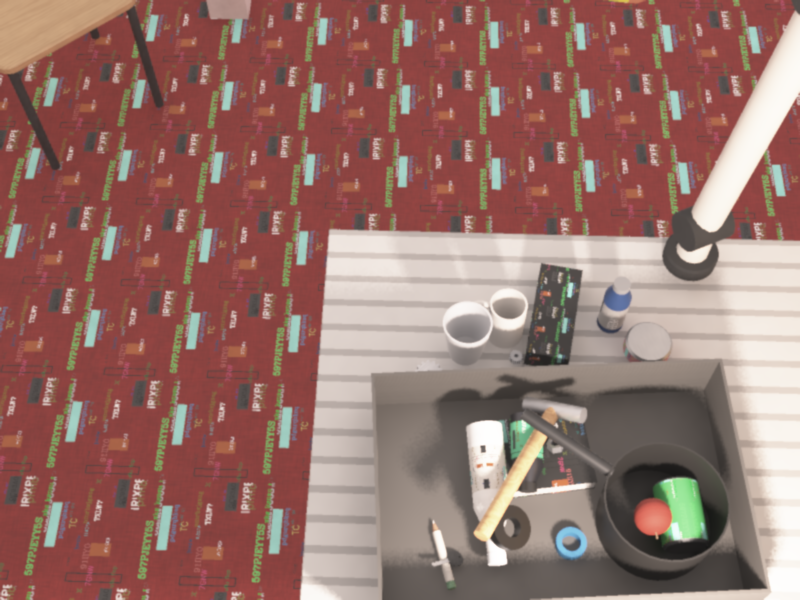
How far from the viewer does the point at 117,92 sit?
3487 millimetres

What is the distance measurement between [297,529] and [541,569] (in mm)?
1089

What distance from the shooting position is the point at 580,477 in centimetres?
184.8

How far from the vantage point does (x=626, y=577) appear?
5.880ft

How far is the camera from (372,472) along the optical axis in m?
1.89

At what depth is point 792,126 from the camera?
339.7 cm

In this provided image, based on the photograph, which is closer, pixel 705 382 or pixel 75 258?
pixel 705 382

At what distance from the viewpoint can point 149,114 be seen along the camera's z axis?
3440 millimetres

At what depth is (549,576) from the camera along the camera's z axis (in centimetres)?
179.4

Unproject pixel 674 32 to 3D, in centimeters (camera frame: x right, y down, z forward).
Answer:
(90.7, -88.3, 359.8)

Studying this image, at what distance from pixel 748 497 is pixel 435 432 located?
0.53m

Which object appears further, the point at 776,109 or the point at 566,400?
the point at 566,400

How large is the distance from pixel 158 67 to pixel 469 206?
113.6 centimetres

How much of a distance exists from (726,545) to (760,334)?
1.375 ft

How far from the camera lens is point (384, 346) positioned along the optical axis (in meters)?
2.01

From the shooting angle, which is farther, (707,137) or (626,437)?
(707,137)

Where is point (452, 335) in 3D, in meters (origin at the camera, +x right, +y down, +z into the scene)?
(0.096, 0.065, 1.995)

